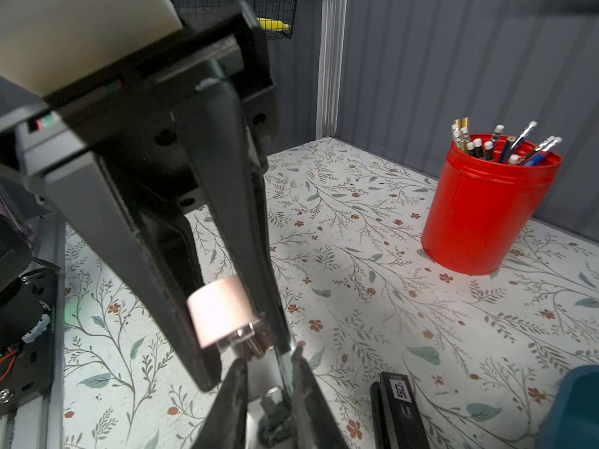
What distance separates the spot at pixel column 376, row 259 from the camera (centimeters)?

~42.4 cm

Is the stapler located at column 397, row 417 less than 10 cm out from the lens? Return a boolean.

false

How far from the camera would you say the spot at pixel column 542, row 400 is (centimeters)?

~28.4 cm

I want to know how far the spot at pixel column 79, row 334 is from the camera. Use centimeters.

~30.8 cm

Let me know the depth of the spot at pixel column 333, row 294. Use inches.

~14.6 in

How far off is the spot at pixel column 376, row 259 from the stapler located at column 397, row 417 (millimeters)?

~223 mm

